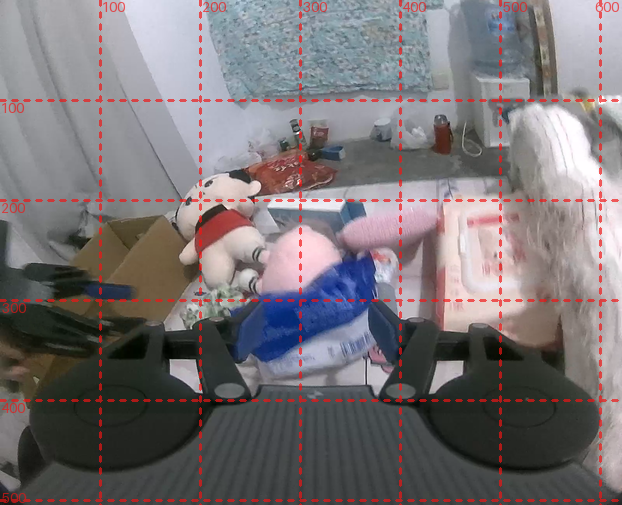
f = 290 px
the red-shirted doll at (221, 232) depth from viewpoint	0.407 m
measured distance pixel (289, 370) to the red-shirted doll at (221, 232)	0.233 m
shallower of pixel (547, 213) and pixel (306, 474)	pixel (306, 474)
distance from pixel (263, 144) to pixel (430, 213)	1.638 m
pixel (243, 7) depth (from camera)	1.241 m
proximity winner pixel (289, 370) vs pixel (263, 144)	pixel (289, 370)
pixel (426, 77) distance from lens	1.309 m
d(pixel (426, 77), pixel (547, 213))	1.506 m
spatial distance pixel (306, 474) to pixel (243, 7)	1.941 m
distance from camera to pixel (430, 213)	0.309 m
